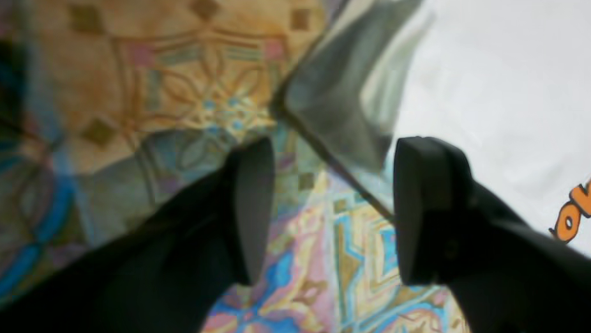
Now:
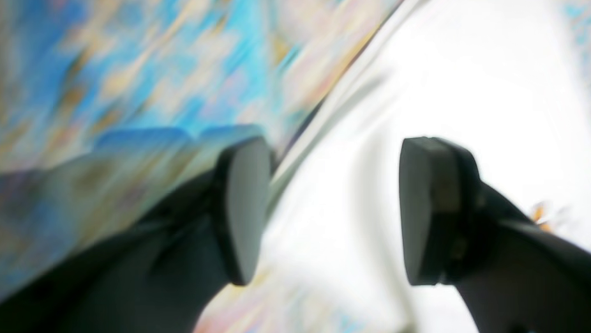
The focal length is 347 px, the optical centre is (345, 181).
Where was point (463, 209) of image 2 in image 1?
on the gripper
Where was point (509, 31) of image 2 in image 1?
out of view
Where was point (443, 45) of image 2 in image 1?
out of view
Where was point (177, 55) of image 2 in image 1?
out of view
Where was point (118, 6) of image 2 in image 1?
out of view
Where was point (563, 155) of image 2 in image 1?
out of view
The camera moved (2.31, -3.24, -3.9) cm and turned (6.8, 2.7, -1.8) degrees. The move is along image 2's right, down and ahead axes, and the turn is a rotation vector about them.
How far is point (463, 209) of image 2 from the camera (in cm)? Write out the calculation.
Match in image 1: it moves with the camera, so can't triangulate
Depth ≈ 8.0 cm
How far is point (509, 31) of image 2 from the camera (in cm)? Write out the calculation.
Match in image 1: out of view, so can't triangulate
Depth ≈ 26.9 cm
